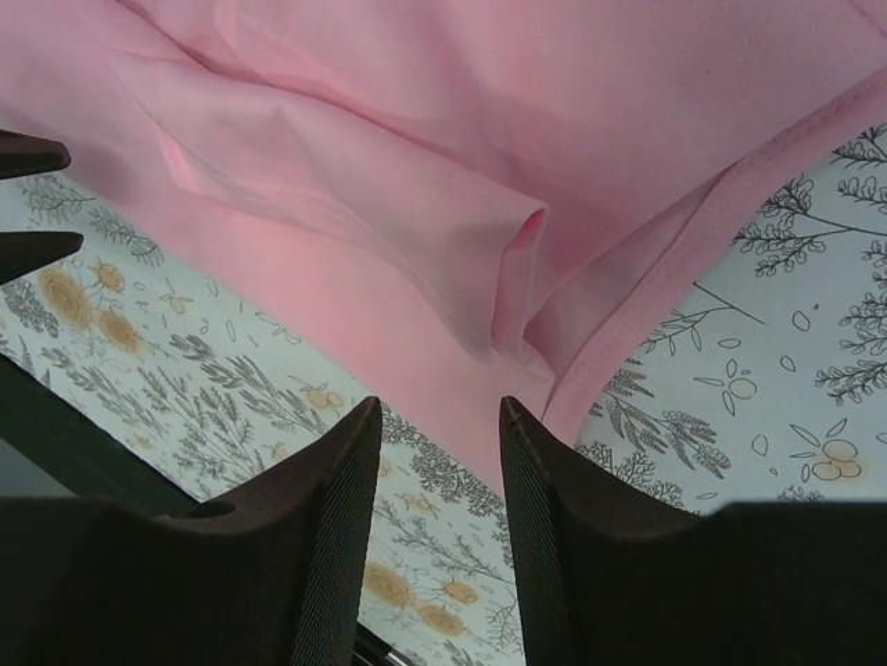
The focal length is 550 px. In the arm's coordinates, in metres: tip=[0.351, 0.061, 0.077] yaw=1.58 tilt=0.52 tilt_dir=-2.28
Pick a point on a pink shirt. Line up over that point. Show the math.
Pink shirt: pixel (473, 193)
Spot straight below the gripper: (482, 348)
Error right in the image: about -0.002 m
Error up in the image: about 0.053 m
Image right, in the arm's axes = (cos(yaw), sin(yaw)) = (cos(1.58), sin(1.58)) = (-0.009, 1.000)
Image up, in the arm's axes = (-sin(yaw), cos(yaw)) = (-1.000, -0.009)
Move = error right * image right + error up * image up = -0.002 * (-0.009, 1.000) + 0.053 * (-1.000, -0.009) = (-0.053, -0.002) m
New position = tip + move = (0.351, 0.061) + (-0.053, -0.002) = (0.298, 0.059) m
Distance to move = sqrt((-0.053)^2 + (-0.002)^2) = 0.053 m
Lined up to begin with (within 0.02 m)? 0.053 >= 0.02, so no
